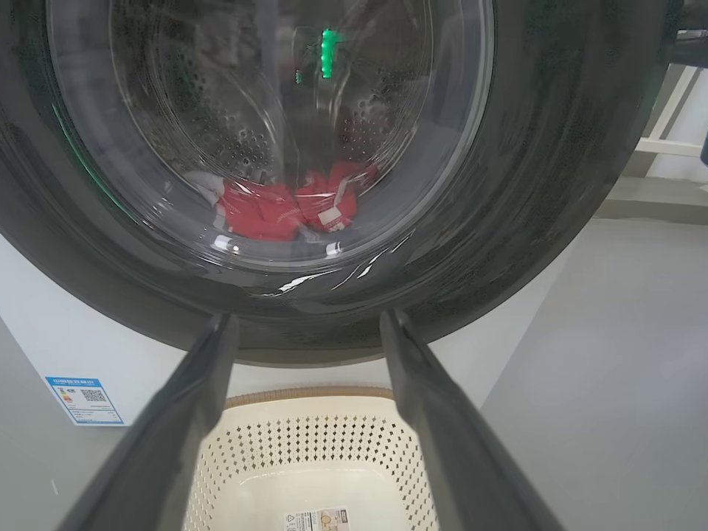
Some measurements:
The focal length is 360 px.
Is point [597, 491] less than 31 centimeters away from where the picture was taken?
nope
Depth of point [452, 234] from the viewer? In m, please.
0.310 meters
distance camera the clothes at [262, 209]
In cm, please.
36.5 centimeters
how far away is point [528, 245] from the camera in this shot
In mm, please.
301 millimeters
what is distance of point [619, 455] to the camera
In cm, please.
56.4 centimeters
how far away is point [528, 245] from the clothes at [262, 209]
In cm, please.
24.7 centimeters
